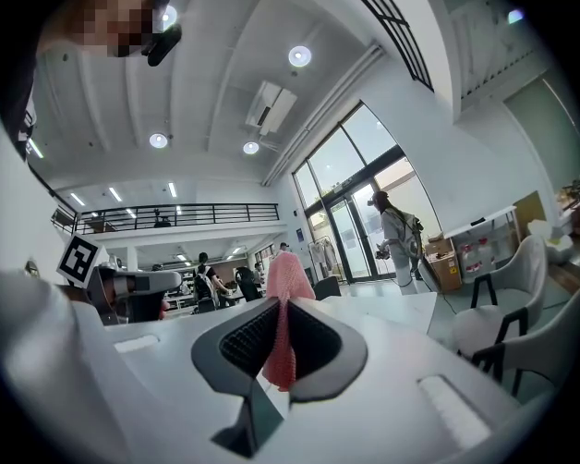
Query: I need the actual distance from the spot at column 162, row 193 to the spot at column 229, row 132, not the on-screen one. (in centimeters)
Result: approx 391.6cm
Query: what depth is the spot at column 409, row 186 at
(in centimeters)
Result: 221.9cm or so.
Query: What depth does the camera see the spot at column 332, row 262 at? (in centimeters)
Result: Looks like 344.5cm.
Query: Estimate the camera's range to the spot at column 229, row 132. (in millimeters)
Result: It's roughly 3859mm from the lens.
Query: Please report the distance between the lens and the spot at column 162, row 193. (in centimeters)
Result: Looks like 461.3cm.
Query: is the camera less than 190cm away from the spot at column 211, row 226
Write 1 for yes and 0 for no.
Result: 0
